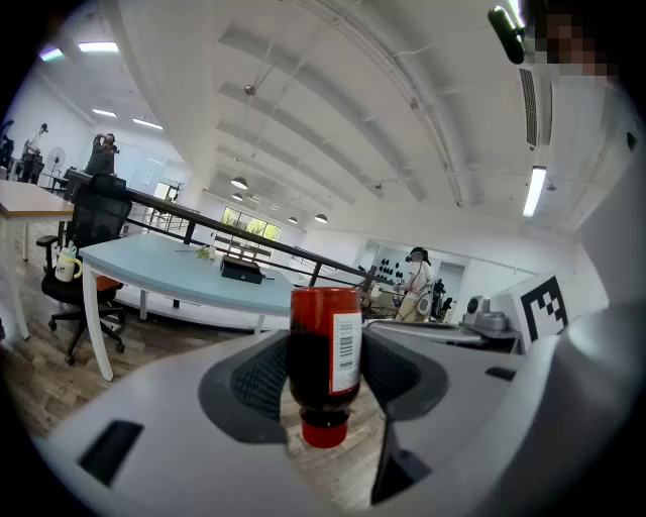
the spot at pixel (347, 117) vs the bottle at (325, 354) depth delta:
2.09 m
distance from camera to the spot at pixel (338, 183):
5.04 m
